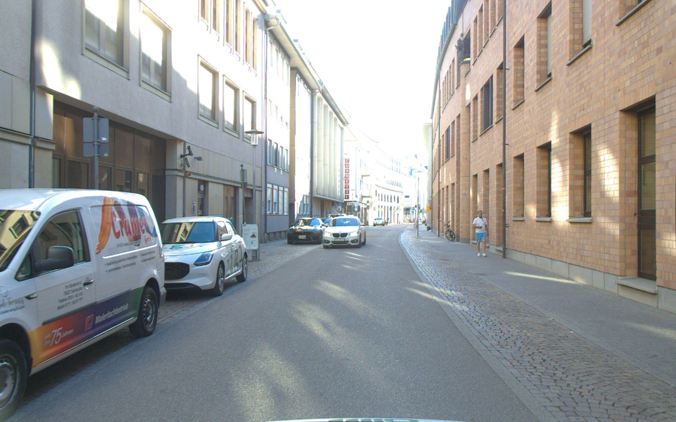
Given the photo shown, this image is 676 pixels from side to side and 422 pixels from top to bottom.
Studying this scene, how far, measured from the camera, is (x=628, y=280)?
10.8 m

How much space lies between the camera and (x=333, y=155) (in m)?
62.1

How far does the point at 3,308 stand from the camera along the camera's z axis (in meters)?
4.29

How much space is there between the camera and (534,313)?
29.9ft

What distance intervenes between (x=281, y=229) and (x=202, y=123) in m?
14.7

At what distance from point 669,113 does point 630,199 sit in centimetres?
230

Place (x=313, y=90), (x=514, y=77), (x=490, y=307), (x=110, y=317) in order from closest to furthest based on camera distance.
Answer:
(x=110, y=317)
(x=490, y=307)
(x=514, y=77)
(x=313, y=90)

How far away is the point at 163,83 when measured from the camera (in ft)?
59.6

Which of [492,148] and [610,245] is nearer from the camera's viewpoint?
[610,245]

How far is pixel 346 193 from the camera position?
7999cm

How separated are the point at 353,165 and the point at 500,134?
57458 mm

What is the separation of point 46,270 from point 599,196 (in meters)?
11.1

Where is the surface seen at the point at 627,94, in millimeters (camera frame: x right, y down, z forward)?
(5512, -2092, 11041)

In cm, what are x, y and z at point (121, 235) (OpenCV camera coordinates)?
(-256, 31, 657)

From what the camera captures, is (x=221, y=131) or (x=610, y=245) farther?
(x=221, y=131)

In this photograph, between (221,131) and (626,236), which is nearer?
(626,236)

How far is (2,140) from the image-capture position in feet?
33.1

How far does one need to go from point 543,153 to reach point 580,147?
119 inches

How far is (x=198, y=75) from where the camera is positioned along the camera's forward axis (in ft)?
68.8

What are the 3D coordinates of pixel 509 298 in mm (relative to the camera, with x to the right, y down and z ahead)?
(3176, 1649, 10864)

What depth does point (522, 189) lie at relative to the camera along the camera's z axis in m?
20.2

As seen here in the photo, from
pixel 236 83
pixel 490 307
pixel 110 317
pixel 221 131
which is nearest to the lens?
pixel 110 317

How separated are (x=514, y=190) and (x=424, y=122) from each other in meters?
58.9
